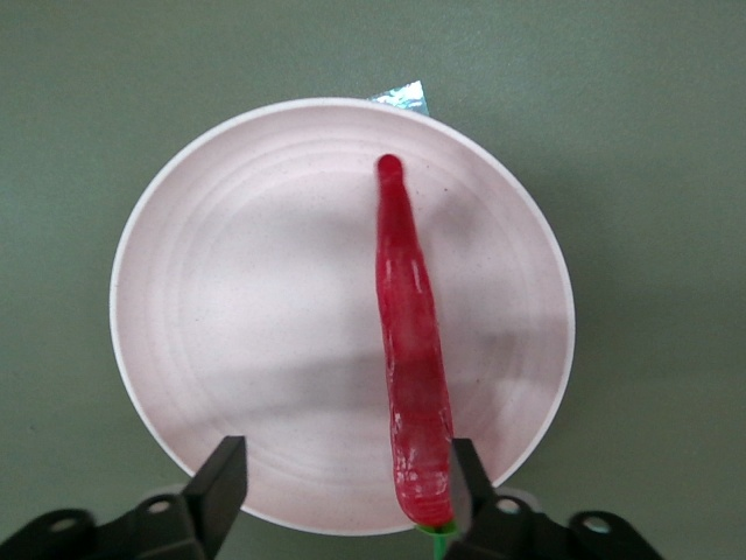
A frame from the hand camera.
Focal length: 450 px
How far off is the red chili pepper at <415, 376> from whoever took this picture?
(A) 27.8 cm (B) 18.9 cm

(B) 18.9 cm

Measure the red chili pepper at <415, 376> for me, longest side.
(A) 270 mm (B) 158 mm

(B) 158 mm

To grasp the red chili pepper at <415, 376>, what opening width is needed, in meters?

0.023 m.

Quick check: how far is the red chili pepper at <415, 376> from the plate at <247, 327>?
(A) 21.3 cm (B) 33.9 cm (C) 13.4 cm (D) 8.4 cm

(D) 8.4 cm

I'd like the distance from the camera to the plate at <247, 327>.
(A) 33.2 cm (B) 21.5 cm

(B) 21.5 cm

